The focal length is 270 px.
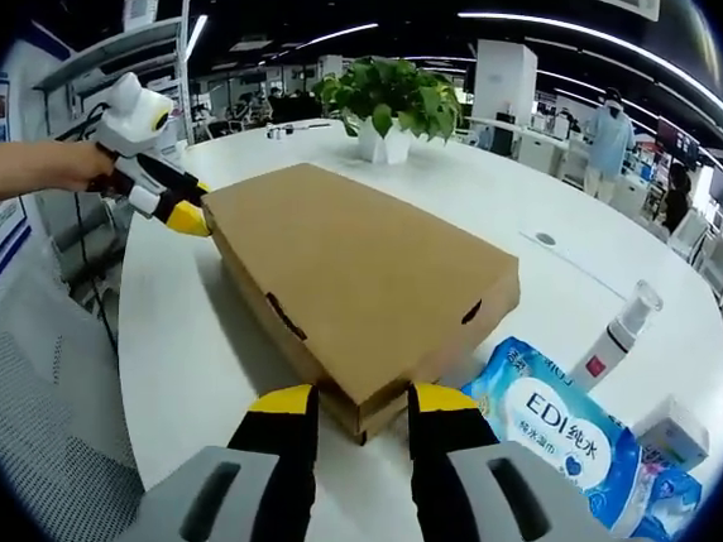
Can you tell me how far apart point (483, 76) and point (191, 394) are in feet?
19.525

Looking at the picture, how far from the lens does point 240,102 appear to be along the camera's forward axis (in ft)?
14.521

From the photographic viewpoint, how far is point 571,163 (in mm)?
2019

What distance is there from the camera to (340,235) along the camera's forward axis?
0.186 metres

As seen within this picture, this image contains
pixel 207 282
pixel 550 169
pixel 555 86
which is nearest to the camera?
pixel 207 282

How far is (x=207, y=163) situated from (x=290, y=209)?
791mm

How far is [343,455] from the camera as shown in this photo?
148 millimetres

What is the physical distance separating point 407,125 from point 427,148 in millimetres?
345

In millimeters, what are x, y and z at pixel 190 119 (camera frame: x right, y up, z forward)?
(-1341, 1185, 1514)

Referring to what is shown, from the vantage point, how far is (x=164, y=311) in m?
0.242

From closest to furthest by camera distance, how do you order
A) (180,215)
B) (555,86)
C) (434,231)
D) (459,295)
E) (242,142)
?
(459,295), (434,231), (180,215), (242,142), (555,86)

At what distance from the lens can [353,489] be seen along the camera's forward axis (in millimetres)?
128

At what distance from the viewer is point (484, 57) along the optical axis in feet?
11.678

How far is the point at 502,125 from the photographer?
8.704 ft

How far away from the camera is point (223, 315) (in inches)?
9.59

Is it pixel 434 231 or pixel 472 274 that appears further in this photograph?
pixel 434 231

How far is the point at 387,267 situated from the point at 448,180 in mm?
500

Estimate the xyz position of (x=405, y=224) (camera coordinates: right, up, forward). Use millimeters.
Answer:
(33, 35, 197)

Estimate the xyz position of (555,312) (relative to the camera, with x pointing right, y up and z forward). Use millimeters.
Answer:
(225, -49, 248)

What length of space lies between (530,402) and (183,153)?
1503mm

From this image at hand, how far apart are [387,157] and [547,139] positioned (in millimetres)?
2719

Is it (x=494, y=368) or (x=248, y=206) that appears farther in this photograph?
(x=248, y=206)
